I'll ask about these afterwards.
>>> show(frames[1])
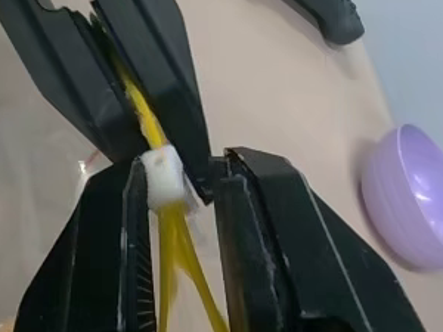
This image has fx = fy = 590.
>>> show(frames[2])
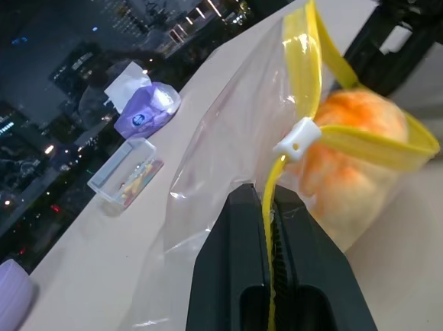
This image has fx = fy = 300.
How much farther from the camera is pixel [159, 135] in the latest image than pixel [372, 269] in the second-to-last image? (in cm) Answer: 49.7 centimetres.
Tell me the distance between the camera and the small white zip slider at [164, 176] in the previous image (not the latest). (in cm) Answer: 9.3 centimetres.
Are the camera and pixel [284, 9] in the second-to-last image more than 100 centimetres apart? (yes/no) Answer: No.
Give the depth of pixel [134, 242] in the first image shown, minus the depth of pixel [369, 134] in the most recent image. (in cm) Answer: -3.2 centimetres.
